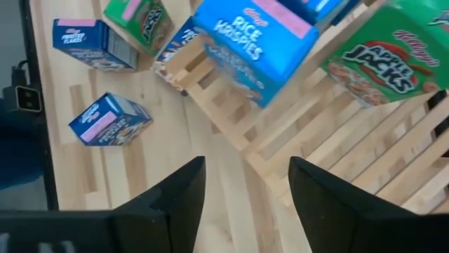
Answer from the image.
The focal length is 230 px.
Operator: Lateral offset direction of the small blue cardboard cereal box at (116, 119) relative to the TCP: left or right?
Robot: left
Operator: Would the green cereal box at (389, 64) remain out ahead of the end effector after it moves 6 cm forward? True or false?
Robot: true
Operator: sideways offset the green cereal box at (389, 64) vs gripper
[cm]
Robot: right 11.7 cm
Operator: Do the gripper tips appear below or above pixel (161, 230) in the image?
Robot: above
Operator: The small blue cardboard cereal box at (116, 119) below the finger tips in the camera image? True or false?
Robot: false
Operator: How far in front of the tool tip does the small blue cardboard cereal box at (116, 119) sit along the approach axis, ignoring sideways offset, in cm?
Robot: 19.9 cm
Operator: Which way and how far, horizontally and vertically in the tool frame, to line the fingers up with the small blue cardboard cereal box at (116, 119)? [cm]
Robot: left 16.2 cm, then down 4.2 cm
